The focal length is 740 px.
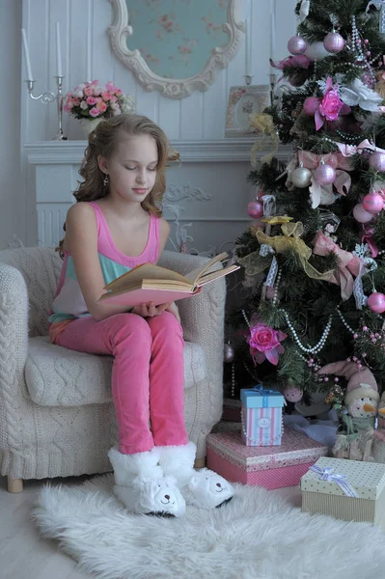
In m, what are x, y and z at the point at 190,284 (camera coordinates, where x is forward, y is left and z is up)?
(1.82, 0.00, 0.01)

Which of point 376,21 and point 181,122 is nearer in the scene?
point 376,21

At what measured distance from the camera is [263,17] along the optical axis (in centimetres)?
304

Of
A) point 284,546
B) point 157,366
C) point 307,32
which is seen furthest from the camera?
point 307,32

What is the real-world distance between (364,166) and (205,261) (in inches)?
22.2

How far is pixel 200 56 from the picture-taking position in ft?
10.2

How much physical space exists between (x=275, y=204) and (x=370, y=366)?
60 centimetres

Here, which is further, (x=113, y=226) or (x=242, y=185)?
(x=242, y=185)

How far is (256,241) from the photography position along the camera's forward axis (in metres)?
2.41

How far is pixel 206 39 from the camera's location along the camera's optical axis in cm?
308

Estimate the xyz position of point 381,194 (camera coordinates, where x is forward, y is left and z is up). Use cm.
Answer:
(223, -57, 28)

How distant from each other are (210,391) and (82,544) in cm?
73

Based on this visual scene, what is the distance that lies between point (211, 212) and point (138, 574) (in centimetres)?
179

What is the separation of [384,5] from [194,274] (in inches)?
41.3

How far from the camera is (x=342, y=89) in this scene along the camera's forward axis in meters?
2.26

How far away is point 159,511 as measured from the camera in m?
1.80

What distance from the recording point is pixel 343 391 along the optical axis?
2.36 m

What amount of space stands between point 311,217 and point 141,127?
58cm

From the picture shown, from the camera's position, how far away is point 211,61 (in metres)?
3.07

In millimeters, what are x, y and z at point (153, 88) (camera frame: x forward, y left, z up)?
(3152, 163, 852)

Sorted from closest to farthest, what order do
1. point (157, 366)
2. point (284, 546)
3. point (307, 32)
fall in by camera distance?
point (284, 546), point (157, 366), point (307, 32)

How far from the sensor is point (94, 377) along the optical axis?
79.7 inches

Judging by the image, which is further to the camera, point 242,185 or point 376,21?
point 242,185
